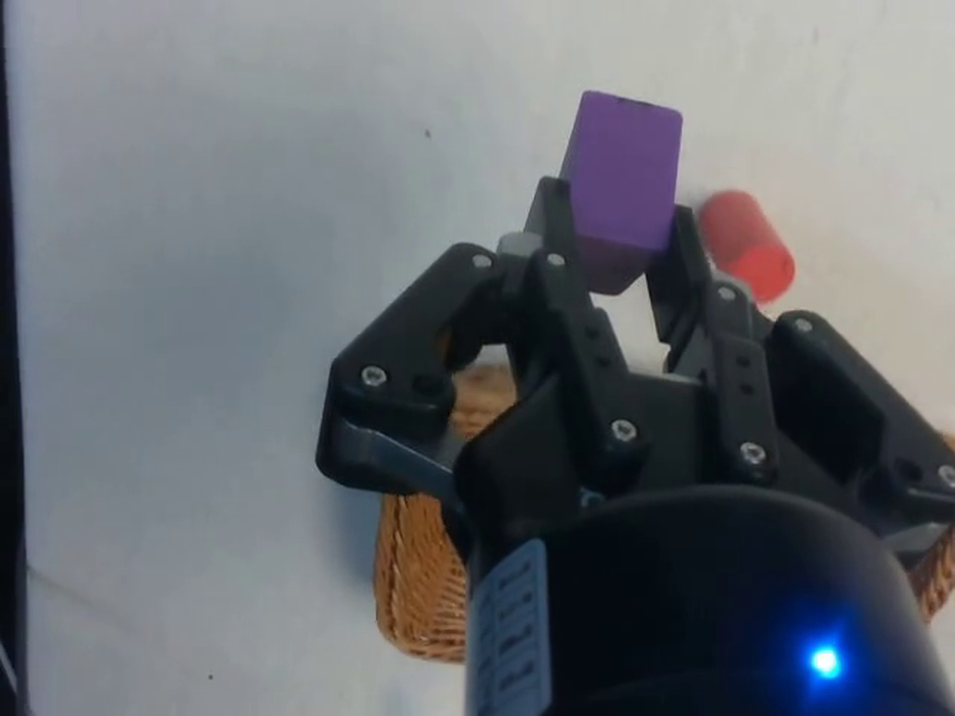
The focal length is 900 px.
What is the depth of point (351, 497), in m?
0.531
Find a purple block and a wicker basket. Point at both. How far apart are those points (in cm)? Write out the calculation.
Purple block: pixel (612, 202), depth ~ 22.1 cm
Wicker basket: pixel (420, 573), depth ~ 50.9 cm
Gap across the image ~ 16.7 cm
Depth gap = 50.9 - 22.1 = 28.8 cm
Total distance = sqrt(gap across the image**2 + depth gap**2) = sqrt(16.7**2 + 28.8**2) = 33.3 cm
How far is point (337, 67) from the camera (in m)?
0.396
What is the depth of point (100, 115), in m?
0.409
